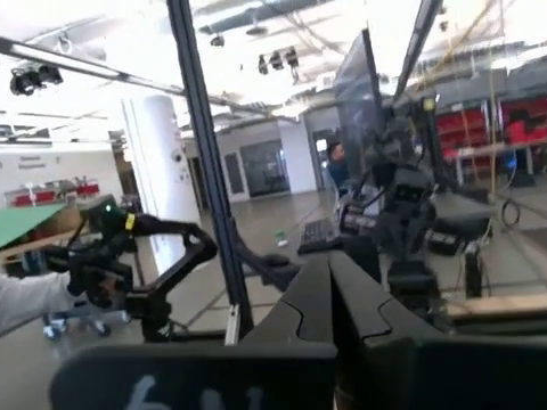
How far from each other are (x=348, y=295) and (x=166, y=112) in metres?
4.198

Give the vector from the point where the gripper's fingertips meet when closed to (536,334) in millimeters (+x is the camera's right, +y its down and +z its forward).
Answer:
(452, 211, 520)

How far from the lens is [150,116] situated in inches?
153.63

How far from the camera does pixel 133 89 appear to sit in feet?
12.792

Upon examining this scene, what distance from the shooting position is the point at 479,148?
175.63 inches

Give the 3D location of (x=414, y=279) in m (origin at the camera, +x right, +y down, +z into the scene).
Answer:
(0.262, 0.139, 0.673)

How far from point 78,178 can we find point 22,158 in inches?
26.64

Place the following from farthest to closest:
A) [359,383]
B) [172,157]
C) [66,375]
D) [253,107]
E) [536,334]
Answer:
[253,107]
[172,157]
[536,334]
[359,383]
[66,375]

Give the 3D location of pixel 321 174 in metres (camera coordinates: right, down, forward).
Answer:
(0.651, -0.401, 4.889)

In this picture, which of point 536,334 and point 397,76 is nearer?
point 536,334

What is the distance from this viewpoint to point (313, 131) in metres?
4.782

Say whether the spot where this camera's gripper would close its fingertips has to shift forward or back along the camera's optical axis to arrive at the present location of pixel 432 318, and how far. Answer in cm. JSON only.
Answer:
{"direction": "forward", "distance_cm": 58.2}

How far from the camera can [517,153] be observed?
4348 millimetres

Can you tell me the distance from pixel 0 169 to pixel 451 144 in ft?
18.516

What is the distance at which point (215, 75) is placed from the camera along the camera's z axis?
4642 millimetres

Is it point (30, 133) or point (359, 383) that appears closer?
point (359, 383)

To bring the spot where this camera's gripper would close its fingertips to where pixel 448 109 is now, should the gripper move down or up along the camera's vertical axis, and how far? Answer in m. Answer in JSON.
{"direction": "up", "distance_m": 1.197}

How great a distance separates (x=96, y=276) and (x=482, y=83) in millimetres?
4821

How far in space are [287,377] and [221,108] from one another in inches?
191.85

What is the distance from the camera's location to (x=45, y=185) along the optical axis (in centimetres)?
479.8

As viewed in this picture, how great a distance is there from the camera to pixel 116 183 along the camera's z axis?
5.052m

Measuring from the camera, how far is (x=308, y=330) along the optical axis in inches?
2.47

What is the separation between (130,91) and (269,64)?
67.12 inches

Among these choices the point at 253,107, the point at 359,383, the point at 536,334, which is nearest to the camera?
the point at 359,383

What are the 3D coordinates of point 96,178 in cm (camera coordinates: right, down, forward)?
(-236.3, -35.7, 497.4)

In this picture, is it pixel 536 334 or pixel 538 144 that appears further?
pixel 538 144

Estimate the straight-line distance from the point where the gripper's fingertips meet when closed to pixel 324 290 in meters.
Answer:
0.027
